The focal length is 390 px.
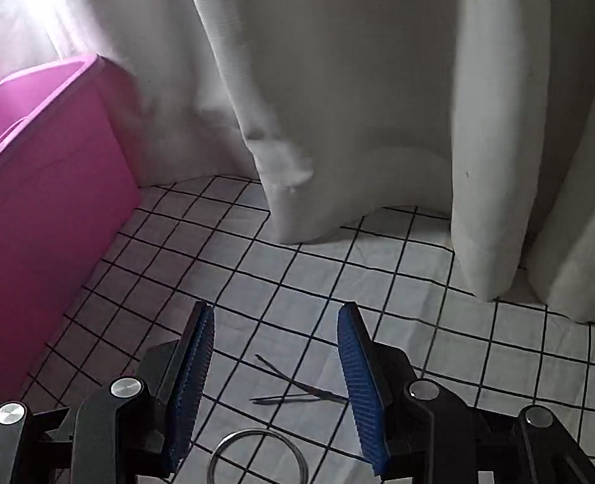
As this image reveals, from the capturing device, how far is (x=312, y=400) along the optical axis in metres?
0.278

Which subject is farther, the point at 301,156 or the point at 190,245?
the point at 190,245

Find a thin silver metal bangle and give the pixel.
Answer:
[259, 476]

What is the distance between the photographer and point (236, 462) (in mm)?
255

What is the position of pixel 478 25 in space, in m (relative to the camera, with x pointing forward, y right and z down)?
(0.161, 0.094, -0.108)

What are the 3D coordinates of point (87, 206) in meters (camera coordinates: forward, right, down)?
(0.365, -0.218, -0.035)

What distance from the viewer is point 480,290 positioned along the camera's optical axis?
297mm

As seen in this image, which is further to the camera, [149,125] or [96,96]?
[149,125]

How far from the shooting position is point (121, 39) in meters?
0.323

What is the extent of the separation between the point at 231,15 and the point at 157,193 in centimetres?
29.1

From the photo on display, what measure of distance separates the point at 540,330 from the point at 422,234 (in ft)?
0.471

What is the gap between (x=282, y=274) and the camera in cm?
35.7

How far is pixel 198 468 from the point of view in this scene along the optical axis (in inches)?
10.00

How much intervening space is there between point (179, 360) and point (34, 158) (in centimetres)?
29.1

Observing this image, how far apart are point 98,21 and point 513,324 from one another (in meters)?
0.467

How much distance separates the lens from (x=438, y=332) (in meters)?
0.295

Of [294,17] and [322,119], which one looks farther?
[322,119]

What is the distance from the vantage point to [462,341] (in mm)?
286
